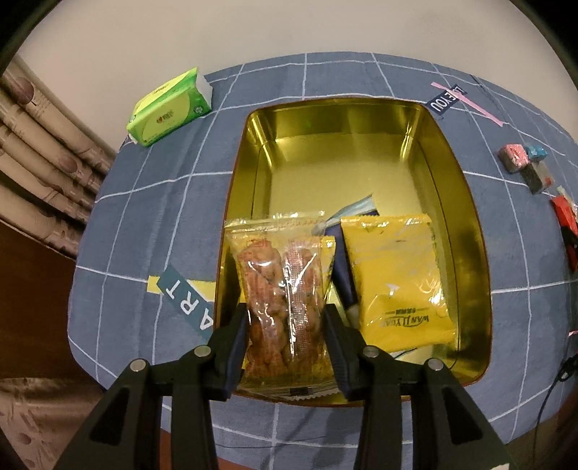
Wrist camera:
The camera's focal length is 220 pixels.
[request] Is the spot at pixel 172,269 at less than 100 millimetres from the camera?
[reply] No.
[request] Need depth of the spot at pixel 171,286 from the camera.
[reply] 19.5 centimetres.
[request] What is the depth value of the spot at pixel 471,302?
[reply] 11.4 centimetres.
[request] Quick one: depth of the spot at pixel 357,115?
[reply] 18.3 centimetres.
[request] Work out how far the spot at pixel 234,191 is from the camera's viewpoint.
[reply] 16.0 centimetres.
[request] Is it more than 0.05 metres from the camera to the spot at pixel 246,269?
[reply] Yes.
